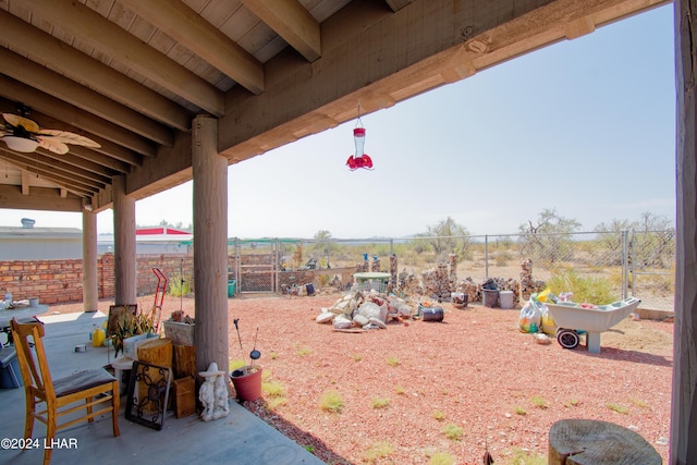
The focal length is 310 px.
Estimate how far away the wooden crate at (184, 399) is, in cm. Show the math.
Edges: (183, 377), (185, 417)
True size ≈ 33.5 cm
Size in the image = sqrt((185 - 183)^2 + (417 - 377)^2) = 40 px
Distance = focal length * true size / size in the image = 310 * 33.5 / 40 = 259.6 cm
